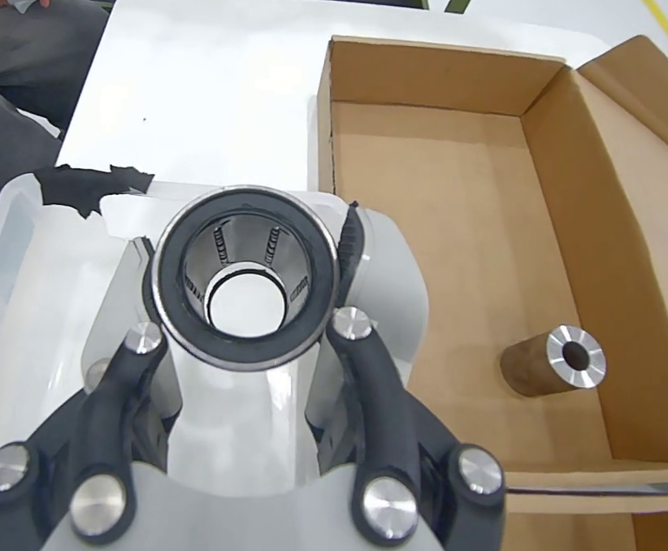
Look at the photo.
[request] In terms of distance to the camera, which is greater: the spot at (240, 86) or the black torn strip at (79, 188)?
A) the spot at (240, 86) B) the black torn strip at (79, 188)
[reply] A
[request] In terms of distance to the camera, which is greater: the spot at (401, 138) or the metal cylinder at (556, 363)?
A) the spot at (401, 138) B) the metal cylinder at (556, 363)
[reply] A
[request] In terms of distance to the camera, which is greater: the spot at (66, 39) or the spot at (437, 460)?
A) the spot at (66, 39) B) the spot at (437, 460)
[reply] A
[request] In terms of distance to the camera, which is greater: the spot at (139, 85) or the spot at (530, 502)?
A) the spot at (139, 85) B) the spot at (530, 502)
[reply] A
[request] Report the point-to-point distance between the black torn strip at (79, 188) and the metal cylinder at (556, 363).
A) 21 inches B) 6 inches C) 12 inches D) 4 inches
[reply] C
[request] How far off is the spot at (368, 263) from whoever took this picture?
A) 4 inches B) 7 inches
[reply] A
